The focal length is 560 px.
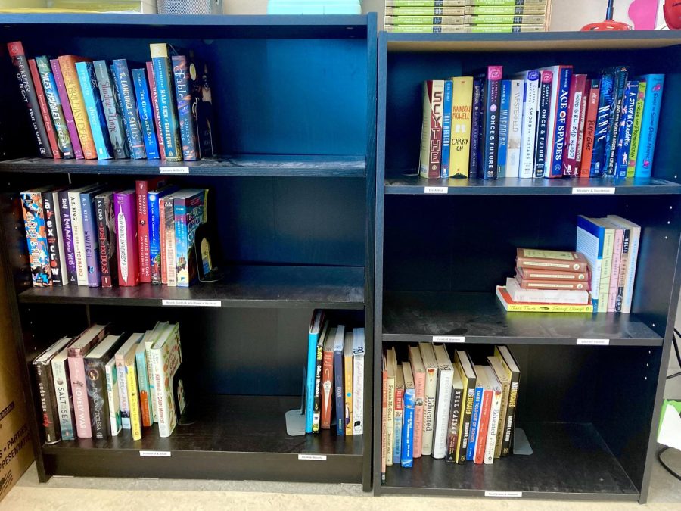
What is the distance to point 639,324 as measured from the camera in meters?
1.63

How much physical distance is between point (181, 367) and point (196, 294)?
42 cm

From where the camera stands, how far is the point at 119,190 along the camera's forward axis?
5.71ft

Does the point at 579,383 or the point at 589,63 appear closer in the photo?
the point at 589,63

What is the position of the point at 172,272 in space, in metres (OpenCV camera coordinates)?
(-0.51, 0.05, 1.71)

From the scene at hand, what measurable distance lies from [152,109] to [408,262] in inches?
37.0

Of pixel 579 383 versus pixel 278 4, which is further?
pixel 579 383

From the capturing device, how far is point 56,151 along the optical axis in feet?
5.47

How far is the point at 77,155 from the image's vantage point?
5.47 feet

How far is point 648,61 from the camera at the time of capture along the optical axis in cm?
163

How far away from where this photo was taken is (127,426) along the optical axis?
183cm

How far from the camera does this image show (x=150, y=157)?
1651 millimetres

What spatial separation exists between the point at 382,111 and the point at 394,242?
559mm

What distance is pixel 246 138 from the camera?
1.83m

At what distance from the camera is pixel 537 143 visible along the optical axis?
5.24 feet

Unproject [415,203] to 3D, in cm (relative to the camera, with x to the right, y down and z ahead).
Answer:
(25, -17, 185)

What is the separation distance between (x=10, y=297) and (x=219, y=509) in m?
0.88

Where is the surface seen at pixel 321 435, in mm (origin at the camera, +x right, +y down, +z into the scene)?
(-62, 583, 1808)

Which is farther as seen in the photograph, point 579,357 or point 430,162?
point 579,357

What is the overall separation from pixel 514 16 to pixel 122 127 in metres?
1.15

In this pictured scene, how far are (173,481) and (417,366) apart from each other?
2.85 ft
